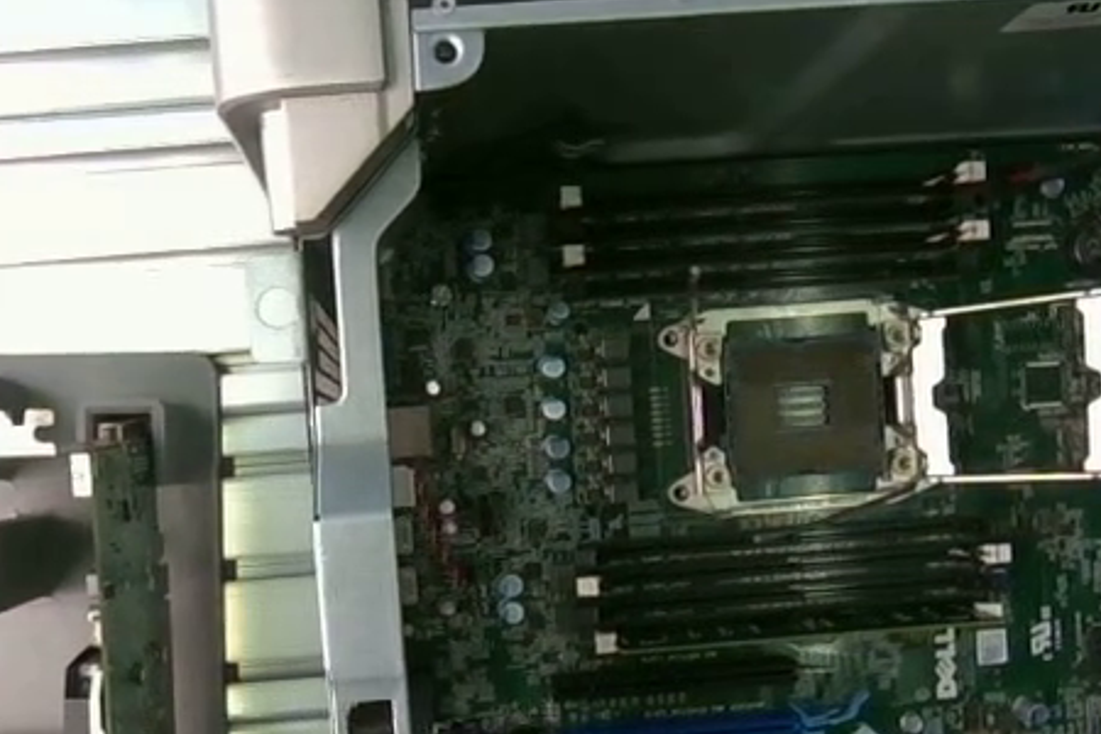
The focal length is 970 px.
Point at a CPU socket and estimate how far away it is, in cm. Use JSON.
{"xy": [798, 390], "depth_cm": 35.0}
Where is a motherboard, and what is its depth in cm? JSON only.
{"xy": [789, 463], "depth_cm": 35.1}
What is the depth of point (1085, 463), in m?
0.313
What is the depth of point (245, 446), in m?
0.371
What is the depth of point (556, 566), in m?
0.352
